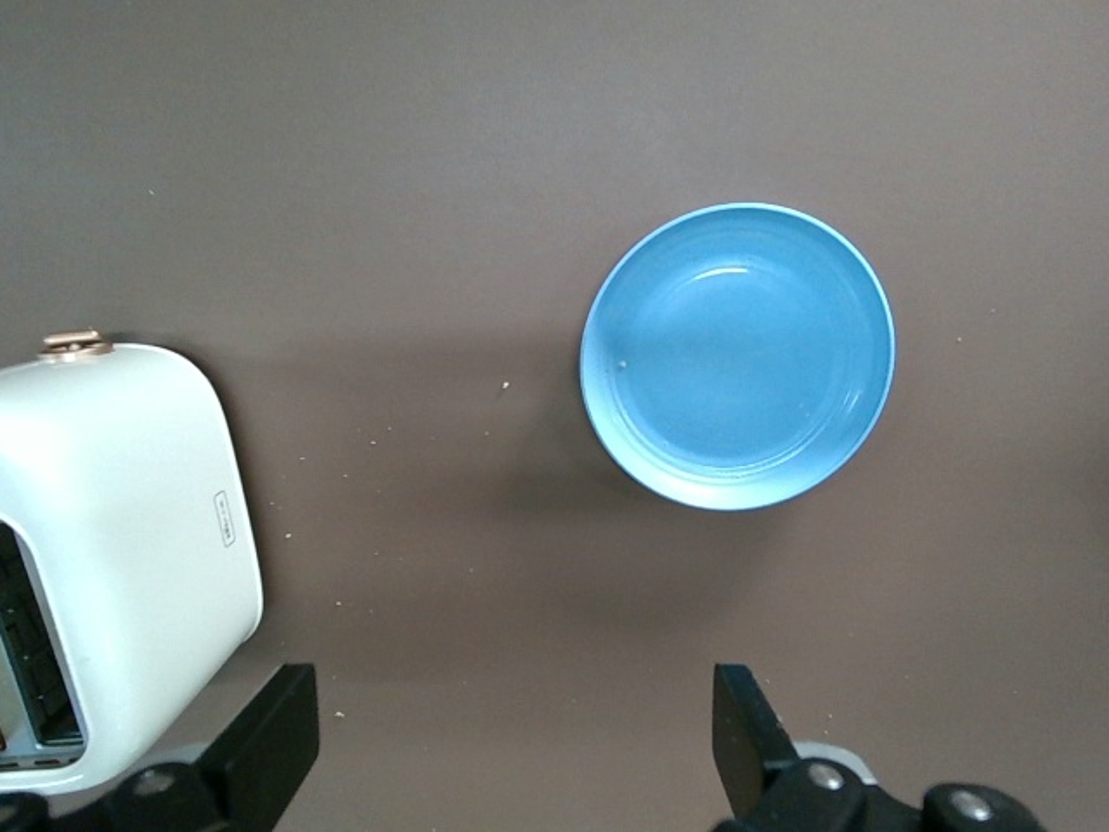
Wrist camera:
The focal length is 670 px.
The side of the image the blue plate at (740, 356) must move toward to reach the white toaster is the left.
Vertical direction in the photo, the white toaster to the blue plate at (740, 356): up.
